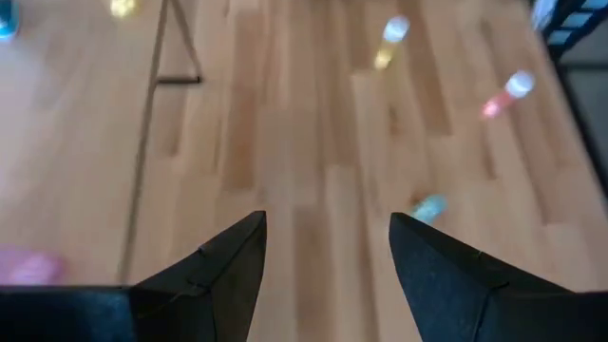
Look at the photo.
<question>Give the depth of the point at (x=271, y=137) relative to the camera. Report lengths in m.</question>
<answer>That's 0.39 m.</answer>
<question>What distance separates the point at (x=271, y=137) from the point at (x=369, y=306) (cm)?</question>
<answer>They're about 23 cm apart.</answer>
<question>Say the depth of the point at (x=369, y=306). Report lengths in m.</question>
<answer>That's 0.33 m.</answer>
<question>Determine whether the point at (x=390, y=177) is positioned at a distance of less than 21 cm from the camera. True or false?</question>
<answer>false</answer>
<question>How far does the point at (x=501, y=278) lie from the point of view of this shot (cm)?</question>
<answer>Close to 6 cm.</answer>
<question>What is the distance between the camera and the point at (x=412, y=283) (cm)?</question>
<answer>It's roughly 9 cm from the lens.</answer>
